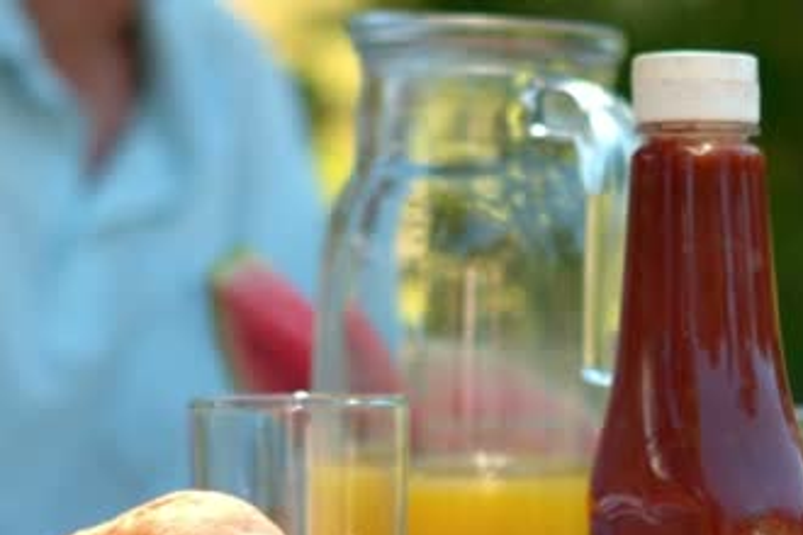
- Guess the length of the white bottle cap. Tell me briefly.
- Roughly 34mm.
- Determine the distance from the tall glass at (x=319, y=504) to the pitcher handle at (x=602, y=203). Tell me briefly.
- About 158mm apart.
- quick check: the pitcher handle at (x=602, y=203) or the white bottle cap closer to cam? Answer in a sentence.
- The white bottle cap is closest.
